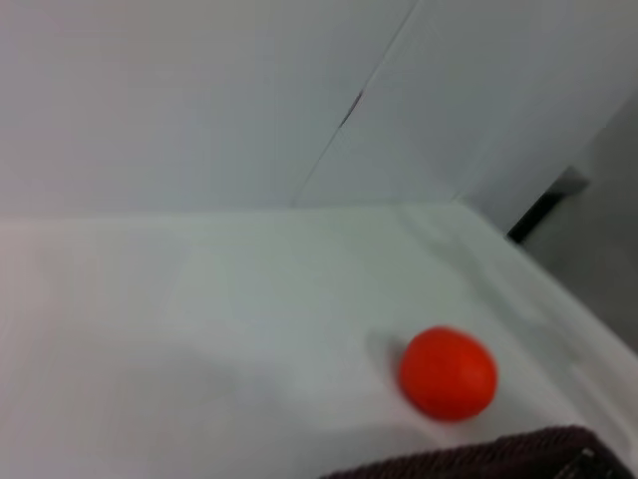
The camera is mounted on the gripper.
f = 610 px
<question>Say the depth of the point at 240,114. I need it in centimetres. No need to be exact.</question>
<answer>~48 cm</answer>
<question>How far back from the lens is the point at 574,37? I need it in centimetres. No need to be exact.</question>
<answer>~67 cm</answer>
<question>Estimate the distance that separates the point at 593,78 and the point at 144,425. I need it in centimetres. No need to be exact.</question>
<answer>~68 cm</answer>
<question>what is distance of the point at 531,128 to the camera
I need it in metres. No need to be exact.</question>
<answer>~0.77 m</answer>
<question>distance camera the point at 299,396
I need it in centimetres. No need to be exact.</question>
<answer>~43 cm</answer>
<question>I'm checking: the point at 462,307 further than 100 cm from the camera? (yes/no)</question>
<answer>No</answer>
